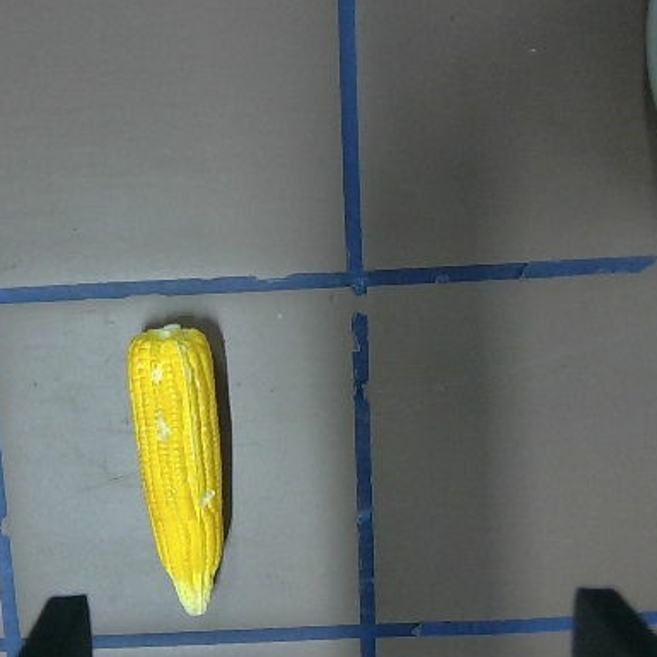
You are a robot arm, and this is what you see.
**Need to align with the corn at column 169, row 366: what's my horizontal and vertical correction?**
Left 6.7 cm, up 0.4 cm

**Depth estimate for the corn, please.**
Approx. 45.5 cm

